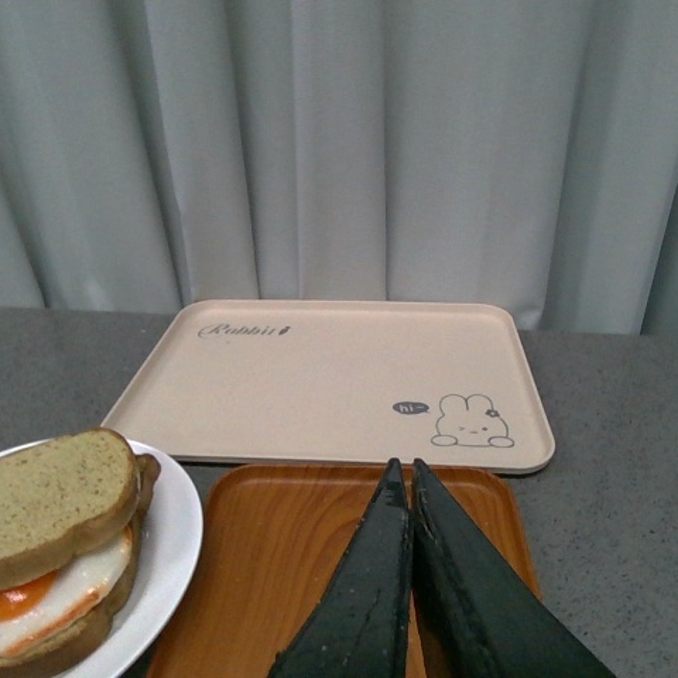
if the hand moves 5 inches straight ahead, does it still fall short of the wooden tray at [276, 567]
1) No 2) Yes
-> 2
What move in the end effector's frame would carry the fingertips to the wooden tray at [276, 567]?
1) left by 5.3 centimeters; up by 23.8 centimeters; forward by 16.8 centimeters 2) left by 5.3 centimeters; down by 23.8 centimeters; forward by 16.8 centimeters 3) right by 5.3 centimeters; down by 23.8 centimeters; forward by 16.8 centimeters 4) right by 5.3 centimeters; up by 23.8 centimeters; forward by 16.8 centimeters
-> 2
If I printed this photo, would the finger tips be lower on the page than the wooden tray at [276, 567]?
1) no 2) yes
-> 1
